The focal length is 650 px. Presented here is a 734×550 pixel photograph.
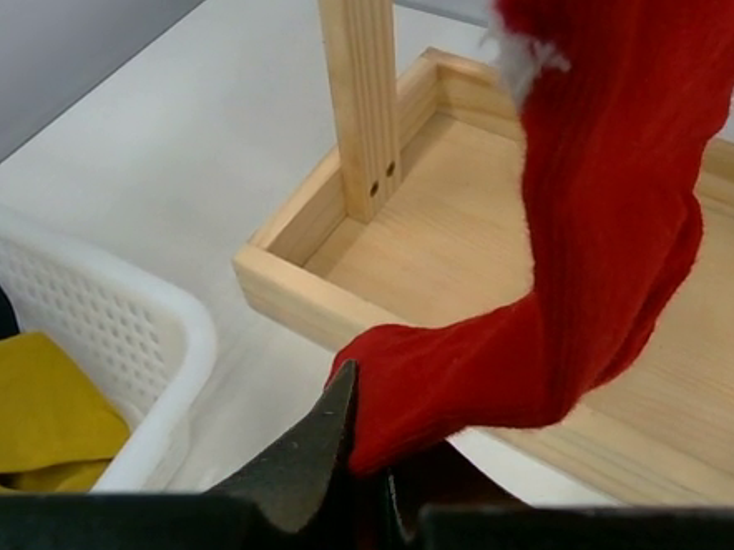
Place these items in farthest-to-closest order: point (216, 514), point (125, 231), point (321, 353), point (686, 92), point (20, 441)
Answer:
1. point (125, 231)
2. point (321, 353)
3. point (20, 441)
4. point (686, 92)
5. point (216, 514)

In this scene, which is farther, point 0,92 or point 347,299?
point 0,92

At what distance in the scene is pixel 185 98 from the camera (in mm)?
568

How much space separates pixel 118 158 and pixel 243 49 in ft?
0.539

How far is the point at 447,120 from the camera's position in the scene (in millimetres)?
513

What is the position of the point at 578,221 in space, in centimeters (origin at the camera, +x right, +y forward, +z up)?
(2.2, 6.6, 0.5)

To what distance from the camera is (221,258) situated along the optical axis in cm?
45.4

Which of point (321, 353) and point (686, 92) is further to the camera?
point (321, 353)

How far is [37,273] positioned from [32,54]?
35.3cm

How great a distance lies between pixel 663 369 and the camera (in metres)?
0.371

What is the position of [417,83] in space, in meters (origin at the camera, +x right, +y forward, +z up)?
(0.037, 0.472, 0.138)

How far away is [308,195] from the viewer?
1.353ft

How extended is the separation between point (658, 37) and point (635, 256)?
2.4cm

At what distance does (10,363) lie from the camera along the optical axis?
346 mm

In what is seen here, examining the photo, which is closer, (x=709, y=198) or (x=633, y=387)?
(x=633, y=387)

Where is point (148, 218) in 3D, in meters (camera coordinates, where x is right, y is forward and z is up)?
(-0.161, 0.484, 0.042)

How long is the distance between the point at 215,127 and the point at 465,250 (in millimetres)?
243

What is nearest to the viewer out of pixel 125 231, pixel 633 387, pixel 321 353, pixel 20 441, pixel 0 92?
pixel 20 441

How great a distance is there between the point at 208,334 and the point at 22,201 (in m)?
0.301

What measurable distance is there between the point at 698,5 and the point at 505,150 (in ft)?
1.419

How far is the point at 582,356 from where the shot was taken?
2.82 inches

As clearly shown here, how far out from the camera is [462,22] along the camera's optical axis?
64.1 cm

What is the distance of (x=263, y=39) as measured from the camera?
614 mm
